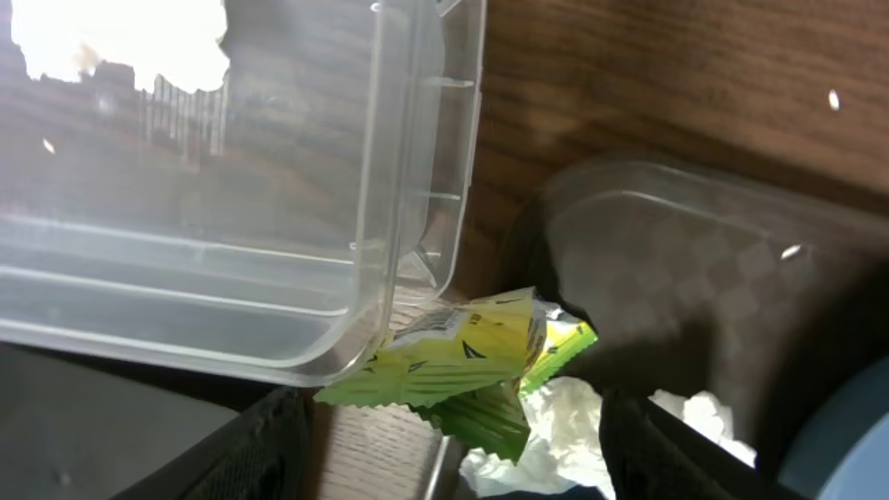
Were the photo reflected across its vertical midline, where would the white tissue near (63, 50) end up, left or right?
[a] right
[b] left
a

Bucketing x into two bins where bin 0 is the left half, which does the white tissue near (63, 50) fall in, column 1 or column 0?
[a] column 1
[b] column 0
b

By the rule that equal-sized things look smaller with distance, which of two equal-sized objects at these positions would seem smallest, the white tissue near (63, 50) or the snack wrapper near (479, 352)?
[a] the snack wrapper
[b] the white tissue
b

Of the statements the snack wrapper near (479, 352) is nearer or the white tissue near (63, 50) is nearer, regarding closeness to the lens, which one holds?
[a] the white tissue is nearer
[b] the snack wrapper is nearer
b

